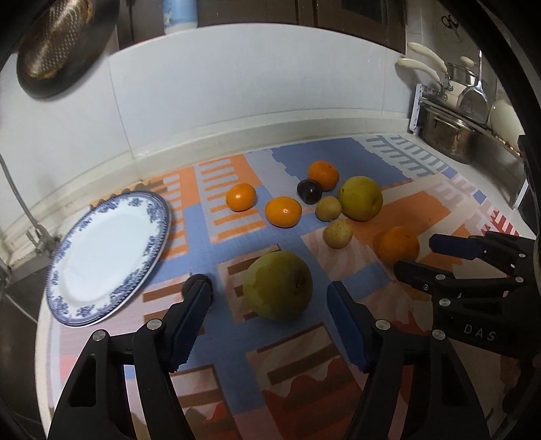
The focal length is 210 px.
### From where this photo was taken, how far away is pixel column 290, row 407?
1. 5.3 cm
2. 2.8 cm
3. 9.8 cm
3. 9.8 cm

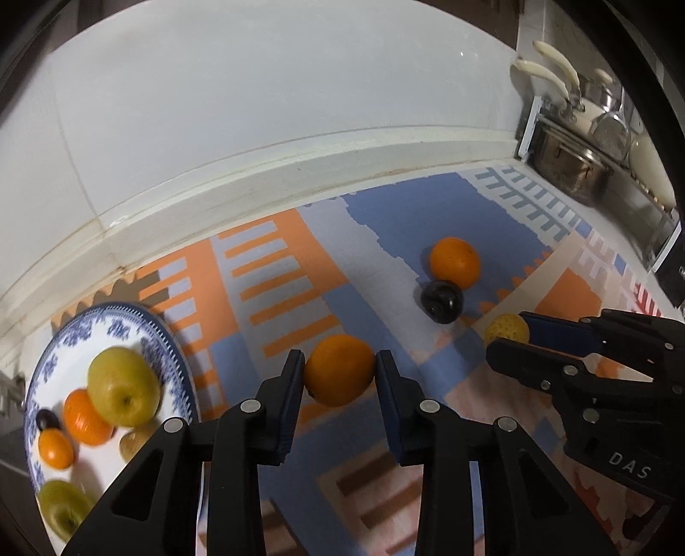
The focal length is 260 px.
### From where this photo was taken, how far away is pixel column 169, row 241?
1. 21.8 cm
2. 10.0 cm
1. 21.8 cm

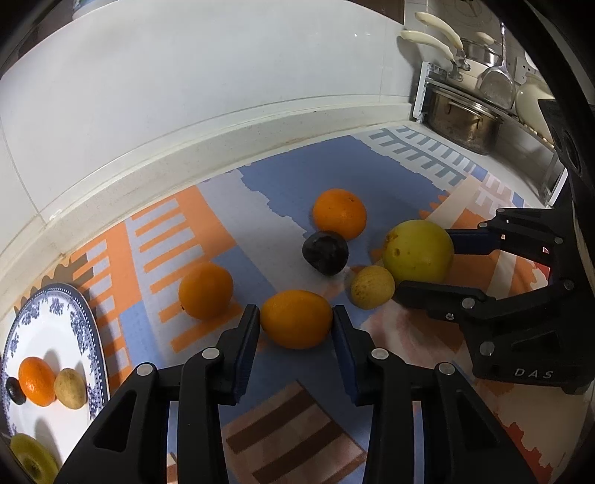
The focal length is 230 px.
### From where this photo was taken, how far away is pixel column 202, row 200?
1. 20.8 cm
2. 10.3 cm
1. 20.8 cm

